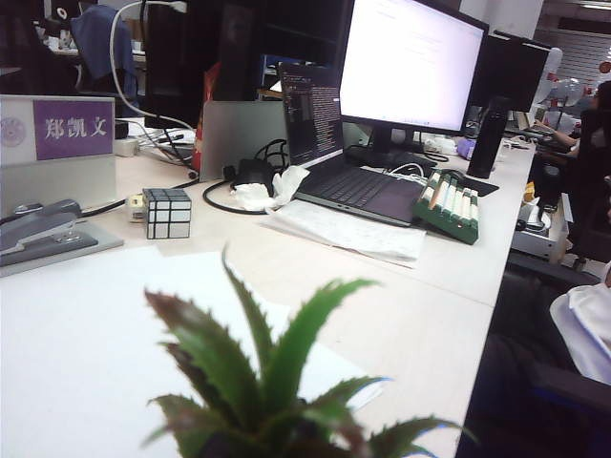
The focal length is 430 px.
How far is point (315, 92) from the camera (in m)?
0.991
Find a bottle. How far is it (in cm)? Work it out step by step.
Position in the image: (495, 118)
Endpoints: (477, 176), (502, 97)
Span in pixels = sqrt((502 - 477)^2 + (176 - 97)^2) = 83 px
True span: about 24.0 cm
Depth = focal length * true span / span in pixels = 430 * 24.0 / 83 = 124.3 cm
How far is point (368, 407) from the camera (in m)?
0.373
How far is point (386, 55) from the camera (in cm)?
117.4
